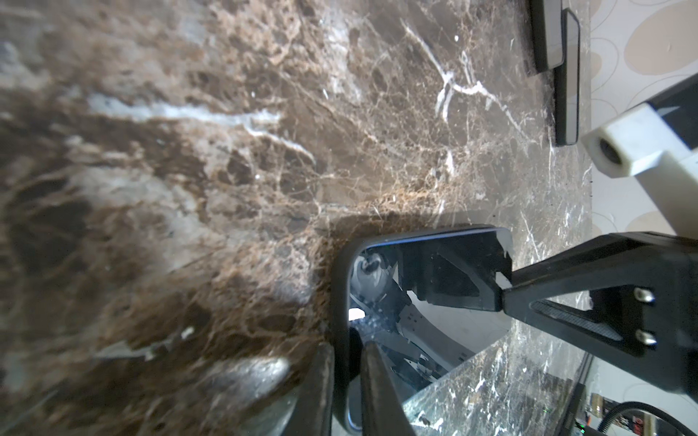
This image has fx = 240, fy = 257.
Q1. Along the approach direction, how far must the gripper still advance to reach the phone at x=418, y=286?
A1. Around 3.4 centimetres

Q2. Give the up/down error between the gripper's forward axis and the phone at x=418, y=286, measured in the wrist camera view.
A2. Up by 0.4 centimetres

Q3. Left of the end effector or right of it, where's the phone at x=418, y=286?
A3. Right

